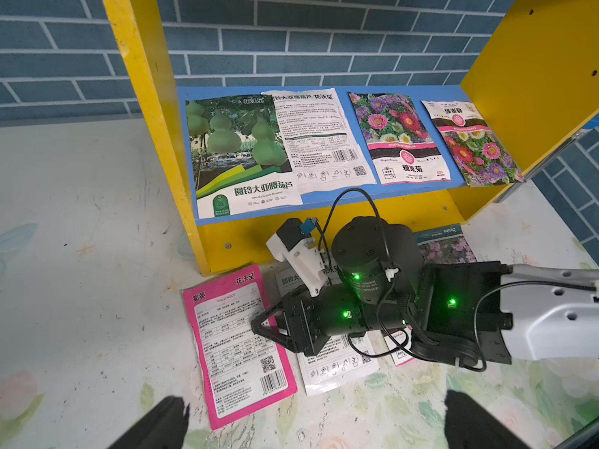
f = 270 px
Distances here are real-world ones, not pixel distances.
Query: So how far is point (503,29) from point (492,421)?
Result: About 55.6 cm
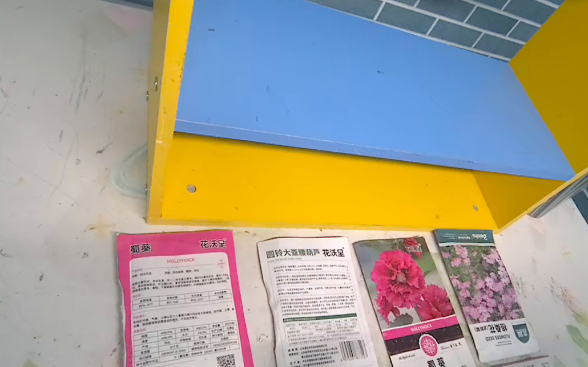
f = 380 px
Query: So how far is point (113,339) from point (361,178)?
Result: About 33.9 cm
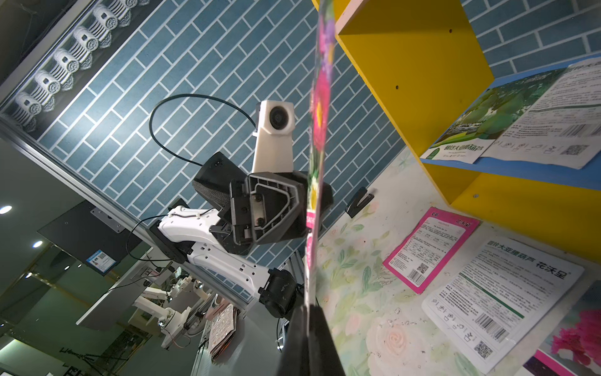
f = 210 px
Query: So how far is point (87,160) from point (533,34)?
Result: About 118.8 cm
